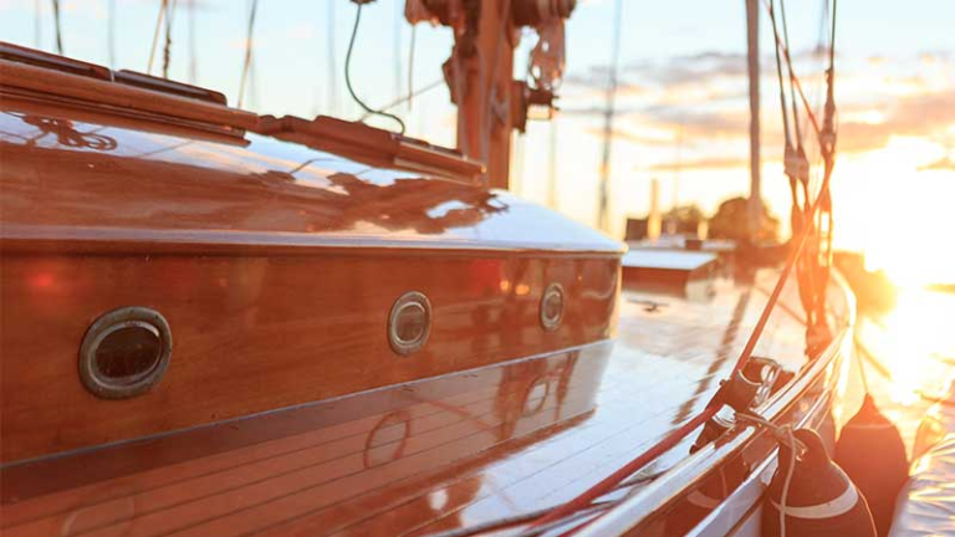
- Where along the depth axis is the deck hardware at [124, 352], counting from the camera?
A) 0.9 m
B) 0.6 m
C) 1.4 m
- C)
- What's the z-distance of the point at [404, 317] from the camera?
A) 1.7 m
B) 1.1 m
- A)
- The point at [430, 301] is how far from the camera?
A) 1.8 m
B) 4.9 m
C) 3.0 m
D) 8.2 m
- A)
